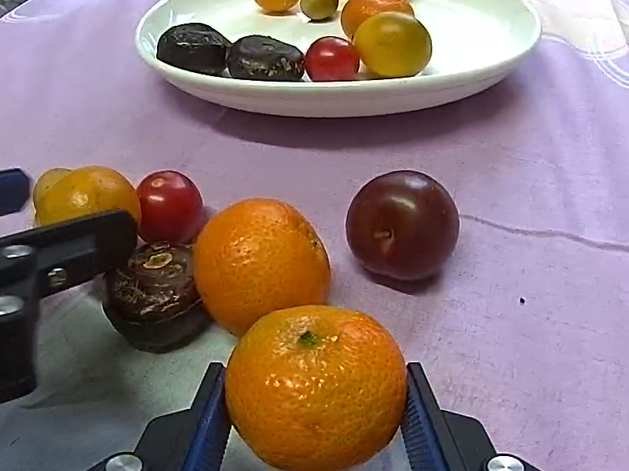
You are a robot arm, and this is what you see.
Exceeds 1 inch in width: the dark plum at [404, 224]? Yes or no?
=> yes
For the mandarin at [314, 388] and the dark plum at [404, 224], which is farther from the camera?
=> dark plum
Guess how far the brown wrinkled fruit at [156, 295] is from the lens. (Unit: inches) A rough figure will do. Digits only.
=> 6
